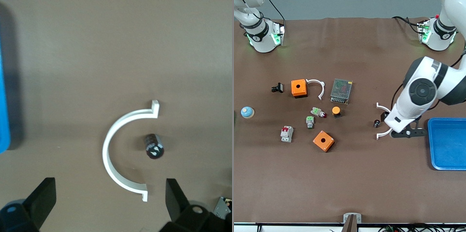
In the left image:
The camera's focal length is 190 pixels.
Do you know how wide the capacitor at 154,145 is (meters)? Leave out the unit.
0.03

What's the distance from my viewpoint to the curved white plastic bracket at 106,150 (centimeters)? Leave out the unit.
34

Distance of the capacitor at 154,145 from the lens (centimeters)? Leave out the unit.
31

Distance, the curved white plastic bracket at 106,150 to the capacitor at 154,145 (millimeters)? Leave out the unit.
88

